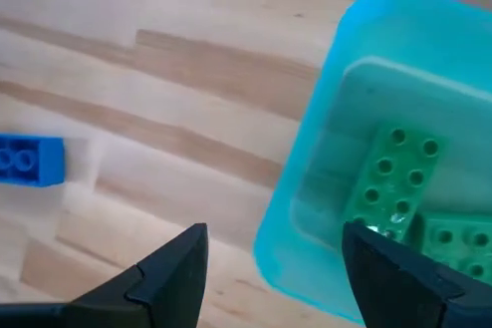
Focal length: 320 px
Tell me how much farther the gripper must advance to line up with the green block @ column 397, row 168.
61 millimetres
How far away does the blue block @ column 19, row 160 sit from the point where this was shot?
210 millimetres
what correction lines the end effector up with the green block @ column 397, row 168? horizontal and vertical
66 millimetres to the right, 3 millimetres up
